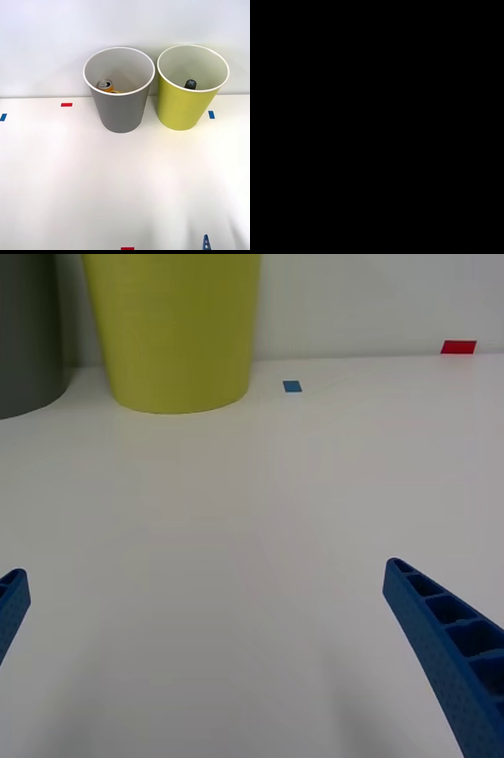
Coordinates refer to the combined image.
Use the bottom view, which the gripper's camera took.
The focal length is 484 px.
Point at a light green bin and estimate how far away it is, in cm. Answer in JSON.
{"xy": [172, 277], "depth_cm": 43.3}
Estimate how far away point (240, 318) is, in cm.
48.7
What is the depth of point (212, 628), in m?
0.248
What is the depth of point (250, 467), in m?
0.397
